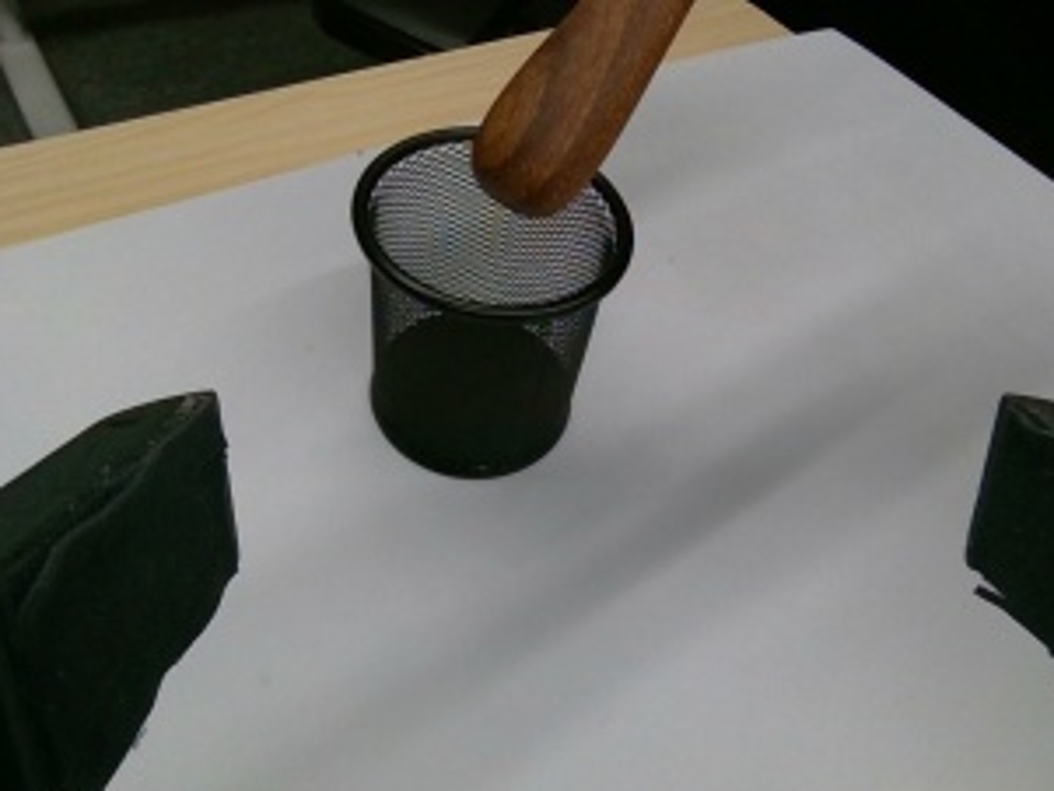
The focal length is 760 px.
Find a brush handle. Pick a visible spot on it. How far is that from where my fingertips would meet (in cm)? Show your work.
Where the fingertips would meet: pixel (621, 433), depth ≈ 11.2 cm
Brush handle: pixel (565, 103), depth ≈ 17.5 cm
Forward = object depth - fingertip depth = 17.5 - 11.2 = 6.3 cm
Right of the fingertips ≈ -0.7 cm
Down from the fingertips ≈ -7.5 cm
Straight-line distance = √(forward² + right² + down²) = √(6.3² + (-0.7)² + (-7.5)²) = 9.8 cm
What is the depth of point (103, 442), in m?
0.076
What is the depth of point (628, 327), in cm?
35.8
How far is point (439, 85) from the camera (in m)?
0.481
